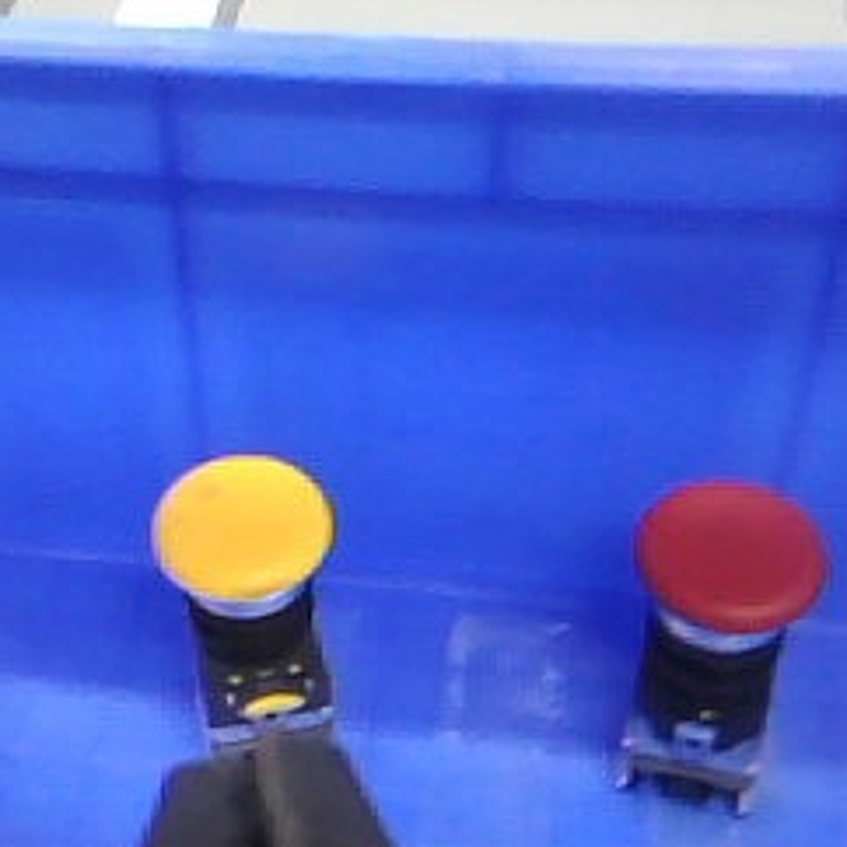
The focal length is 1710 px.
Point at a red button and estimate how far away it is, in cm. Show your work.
Location: (733, 554)
Edge pixels: (638, 556), (827, 556)
Size in pixels = 827 - 638 = 189 px
Real size ≈ 3.7 cm
Depth = focal length × real size / size in pixels = 1710 × 3.7 / 189 = 33.5 cm
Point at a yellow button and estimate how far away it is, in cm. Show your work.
Location: (243, 530)
Edge pixels: (155, 528), (330, 528)
Size in pixels = 330 - 155 = 175 px
Real size ≈ 3.6 cm
Depth = focal length × real size / size in pixels = 1710 × 3.6 / 175 = 35.2 cm
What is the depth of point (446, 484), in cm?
40.3
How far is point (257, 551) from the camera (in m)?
0.350
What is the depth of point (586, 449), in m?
0.388
